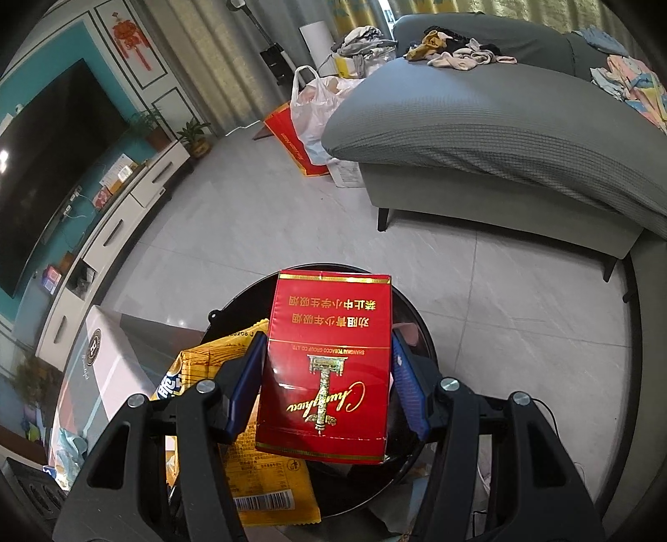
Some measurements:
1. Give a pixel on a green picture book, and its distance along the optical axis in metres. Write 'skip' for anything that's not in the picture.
skip
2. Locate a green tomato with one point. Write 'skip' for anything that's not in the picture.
skip
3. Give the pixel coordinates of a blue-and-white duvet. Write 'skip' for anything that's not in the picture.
skip
